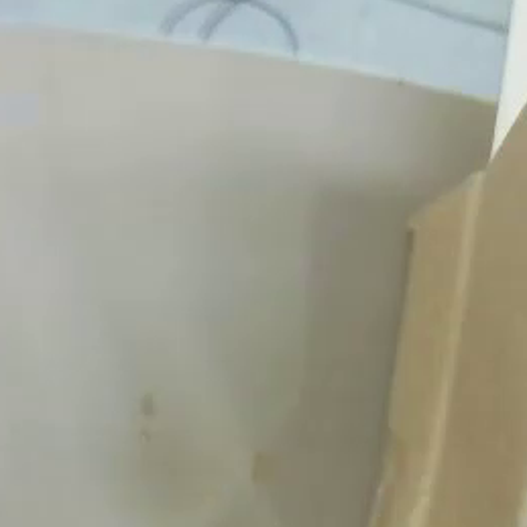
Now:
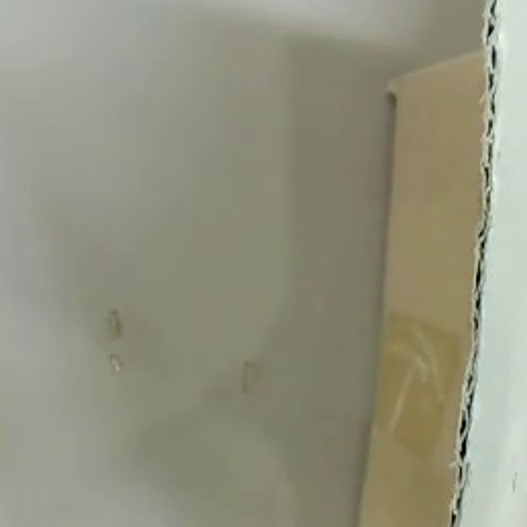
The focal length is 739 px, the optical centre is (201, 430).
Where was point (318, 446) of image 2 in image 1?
out of view
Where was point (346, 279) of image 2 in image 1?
[354, 394]
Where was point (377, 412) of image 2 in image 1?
[372, 514]
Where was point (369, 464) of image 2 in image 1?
out of view
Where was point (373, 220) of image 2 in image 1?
[384, 343]
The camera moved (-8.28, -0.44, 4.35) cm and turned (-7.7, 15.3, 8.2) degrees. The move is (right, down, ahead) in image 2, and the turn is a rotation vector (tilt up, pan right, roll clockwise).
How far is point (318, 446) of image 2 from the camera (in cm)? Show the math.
Same point in image 1: out of view, so can't triangulate
Depth by eye ≈ 30.1 cm
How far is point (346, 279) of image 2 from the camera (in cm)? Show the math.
Same point in image 1: (354, 394)
Lens distortion: small
Without the rotation = (354, 394) rotated by (7.7, -15.3, -8.2) degrees = (142, 287)
Shift in x = 142 − 346 = -204 px
Pixels from centre = 142 − 201 = -59 px
Depth = (focal length × move right − pixels from centre × move ahead) ÷ shift = (739 × (-8.28) − (-59) × 4.35) ÷ (-204) = (-6118.92 − (-256.65)) ÷ (-204) = -5862.27 ÷ (-204) = 28.7 cm
